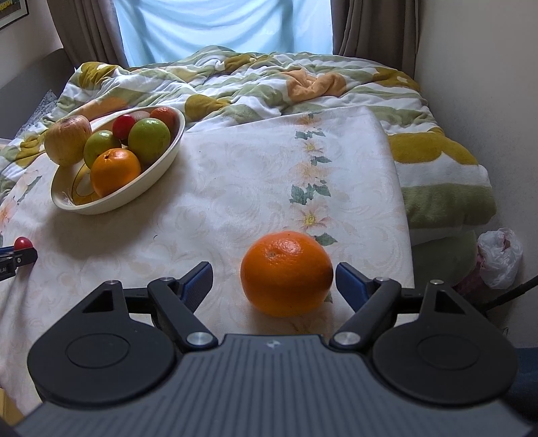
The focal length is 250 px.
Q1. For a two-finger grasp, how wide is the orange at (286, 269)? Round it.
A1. 2 inches

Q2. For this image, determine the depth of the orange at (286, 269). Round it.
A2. 5 inches

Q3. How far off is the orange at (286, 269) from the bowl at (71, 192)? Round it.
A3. 12 inches

